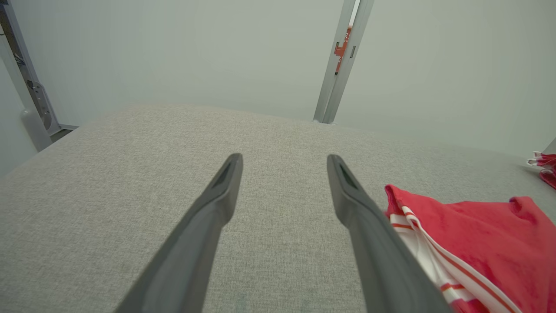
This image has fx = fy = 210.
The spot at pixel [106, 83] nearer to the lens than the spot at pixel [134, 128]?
no
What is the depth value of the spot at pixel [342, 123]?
about 78.2cm
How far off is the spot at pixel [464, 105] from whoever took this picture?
about 73.9cm
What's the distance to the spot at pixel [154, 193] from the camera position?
about 22.5cm
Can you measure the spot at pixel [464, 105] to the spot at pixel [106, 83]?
about 125.3cm
